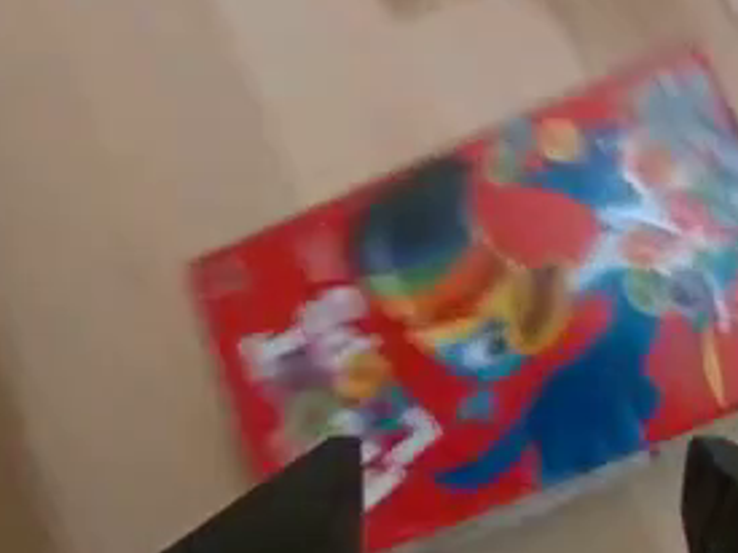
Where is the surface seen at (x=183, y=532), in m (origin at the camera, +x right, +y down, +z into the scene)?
(-0.046, 0.065, 0.221)

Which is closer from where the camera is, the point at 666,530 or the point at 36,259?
the point at 666,530

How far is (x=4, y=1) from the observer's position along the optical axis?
11.09 inches

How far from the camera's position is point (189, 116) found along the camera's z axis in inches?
9.99

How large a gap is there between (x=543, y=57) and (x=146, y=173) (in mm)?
114

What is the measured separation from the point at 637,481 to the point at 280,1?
0.16 meters

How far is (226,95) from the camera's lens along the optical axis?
0.25 meters

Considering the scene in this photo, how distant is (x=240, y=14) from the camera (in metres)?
0.26

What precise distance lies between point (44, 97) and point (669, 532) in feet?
0.70

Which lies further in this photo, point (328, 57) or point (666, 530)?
point (328, 57)

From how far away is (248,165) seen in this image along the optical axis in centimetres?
24.4

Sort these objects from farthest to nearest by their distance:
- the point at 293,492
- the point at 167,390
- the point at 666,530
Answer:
the point at 167,390, the point at 666,530, the point at 293,492

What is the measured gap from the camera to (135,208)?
0.823ft

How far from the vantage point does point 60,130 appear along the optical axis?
0.868 ft

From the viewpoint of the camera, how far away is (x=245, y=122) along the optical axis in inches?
9.77

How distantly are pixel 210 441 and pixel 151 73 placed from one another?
0.11m

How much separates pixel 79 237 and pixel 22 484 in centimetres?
6.9

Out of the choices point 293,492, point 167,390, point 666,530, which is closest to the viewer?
point 293,492

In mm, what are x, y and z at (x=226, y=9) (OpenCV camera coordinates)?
(-40, -76, 259)

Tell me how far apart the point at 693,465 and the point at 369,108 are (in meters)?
0.16

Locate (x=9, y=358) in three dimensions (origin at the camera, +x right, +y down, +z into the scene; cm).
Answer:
(-9.9, 2.3, 25.0)

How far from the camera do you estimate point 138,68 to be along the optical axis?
0.26 metres
